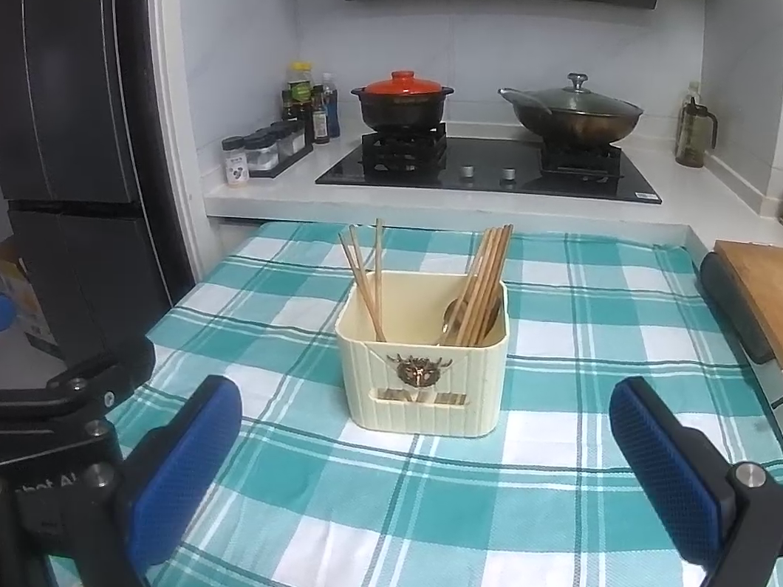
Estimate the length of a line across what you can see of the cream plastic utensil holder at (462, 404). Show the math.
Physical span ≈ 15.2 cm
Edges: (339, 347), (505, 359)
Apparent span = √((505 - 339)² + (359 - 347)²) = 166 px
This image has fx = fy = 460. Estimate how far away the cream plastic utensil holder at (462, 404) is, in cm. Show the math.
Depth = focal length · physical span / apparent span = 460 · 15.2 / 166 = 42.1 cm
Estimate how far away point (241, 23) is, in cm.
99.3
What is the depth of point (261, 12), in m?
1.069
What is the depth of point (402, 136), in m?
1.089
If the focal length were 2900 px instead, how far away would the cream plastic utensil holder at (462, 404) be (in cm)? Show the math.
Depth = focal length · physical span / apparent span = 2900 · 15.2 / 166 = 265.5 cm
